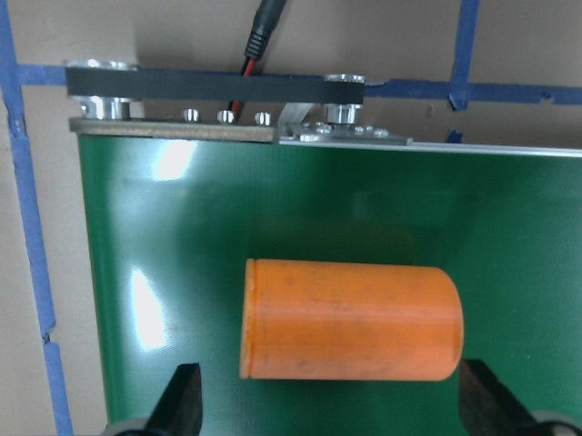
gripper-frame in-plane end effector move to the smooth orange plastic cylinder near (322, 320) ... Left: 0.2 cm, then up: 2.1 cm.
